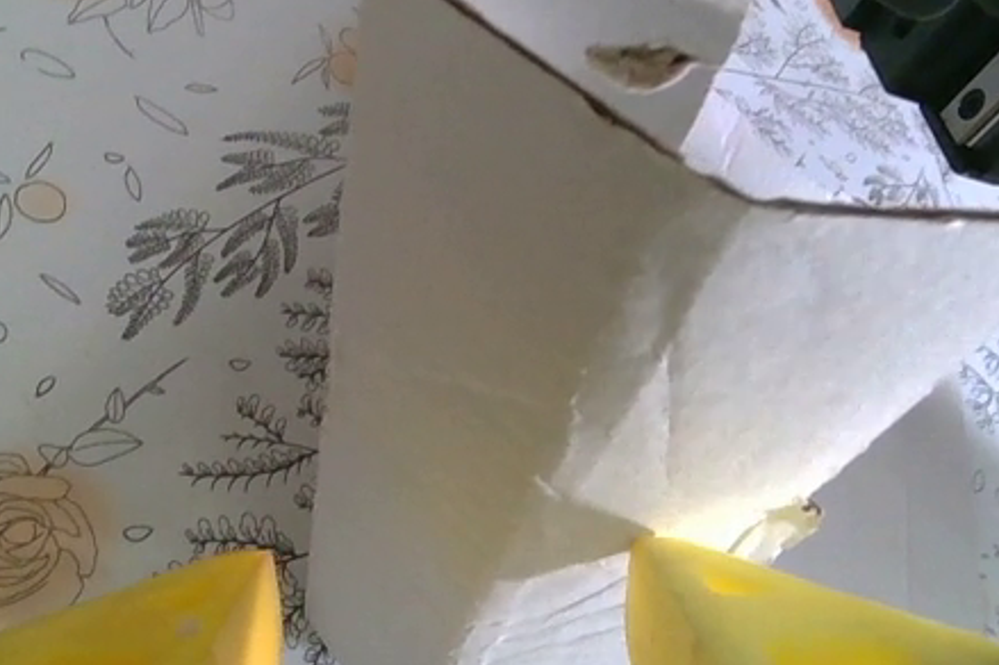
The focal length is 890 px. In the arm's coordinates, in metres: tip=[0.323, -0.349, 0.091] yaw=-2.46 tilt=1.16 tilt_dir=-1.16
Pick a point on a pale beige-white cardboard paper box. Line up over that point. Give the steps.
Pale beige-white cardboard paper box: pixel (599, 349)
Where the gripper would land: (454, 590)
Offset right in the picture: about -0.009 m, ignoring height (the point only appears right of the landing spot because of the viewpoint)
Offset up in the picture: about 0.006 m
Picture right, in the arm's axes = (cos(yaw), sin(yaw)) = (cos(-2.46), sin(-2.46)) = (-0.777, -0.630)
Picture up, in the arm's axes = (-sin(yaw), cos(yaw)) = (0.630, -0.777)
Move = offset right * picture right + offset up * picture up = -0.009 * (-0.777, -0.630) + 0.006 * (0.630, -0.777) = (0.011, 0.001) m
Goal = tip + move = (0.323, -0.349) + (0.011, 0.001) = (0.334, -0.348) m
Distance to move = sqrt(0.011^2 + 0.001^2) = 0.011 m
Lined up already (within 0.02 m)? 0.011 < 0.02, so yes
